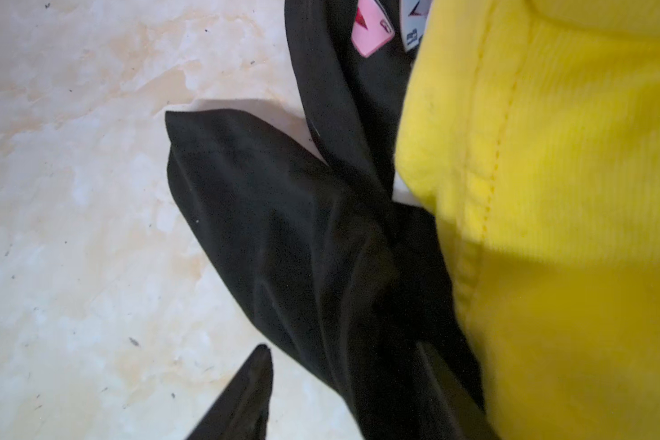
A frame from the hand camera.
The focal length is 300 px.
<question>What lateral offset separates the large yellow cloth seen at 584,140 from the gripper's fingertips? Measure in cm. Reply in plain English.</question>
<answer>The side-to-side move that centers the gripper on the large yellow cloth seen at 584,140 is 5.0 cm to the right.</answer>
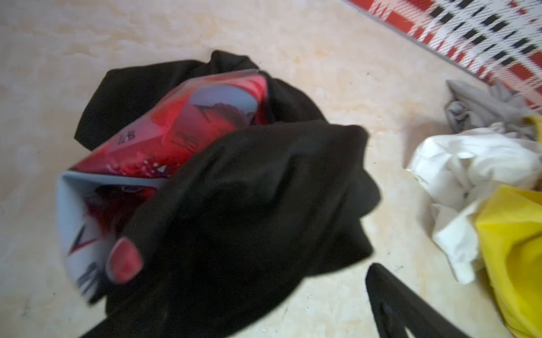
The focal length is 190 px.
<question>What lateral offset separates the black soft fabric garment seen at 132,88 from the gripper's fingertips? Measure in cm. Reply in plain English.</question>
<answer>The side-to-side move that centers the gripper on the black soft fabric garment seen at 132,88 is 13.1 cm to the left.</answer>
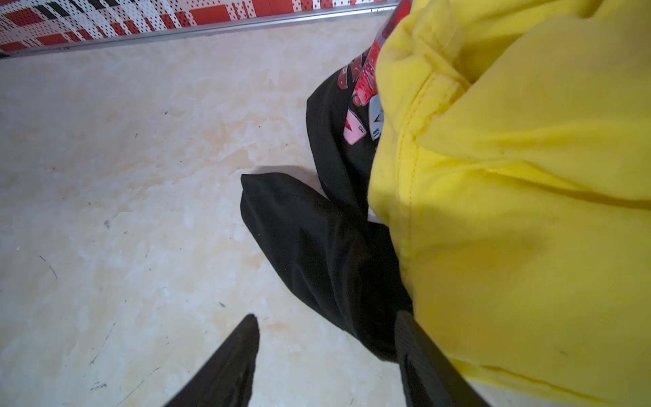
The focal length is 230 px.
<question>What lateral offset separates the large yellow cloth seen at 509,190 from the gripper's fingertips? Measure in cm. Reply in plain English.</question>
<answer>The side-to-side move that centers the gripper on the large yellow cloth seen at 509,190 is 8.2 cm to the right.</answer>
